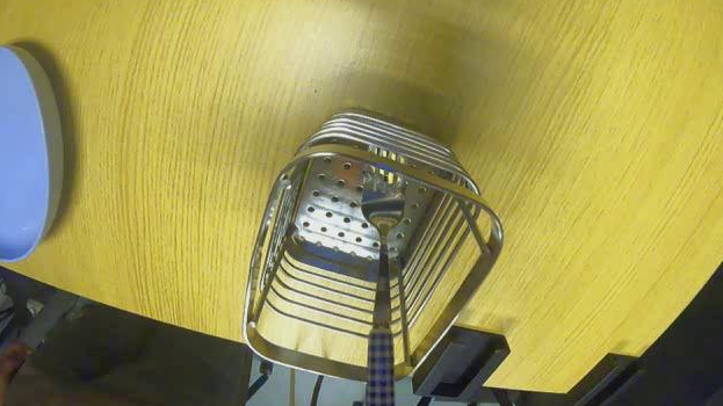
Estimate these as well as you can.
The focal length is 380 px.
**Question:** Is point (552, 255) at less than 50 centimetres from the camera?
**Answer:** Yes.

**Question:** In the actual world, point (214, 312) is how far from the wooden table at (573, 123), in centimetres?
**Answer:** That's roughly 29.4 centimetres.

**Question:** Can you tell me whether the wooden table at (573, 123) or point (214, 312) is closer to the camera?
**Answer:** Closer: the wooden table at (573, 123)

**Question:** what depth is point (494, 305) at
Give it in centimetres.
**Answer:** The camera is 25.8 centimetres from point (494, 305).

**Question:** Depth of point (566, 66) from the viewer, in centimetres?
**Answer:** 18.7 centimetres, roughly.

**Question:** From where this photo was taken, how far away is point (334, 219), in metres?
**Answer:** Estimated at 0.215 metres.

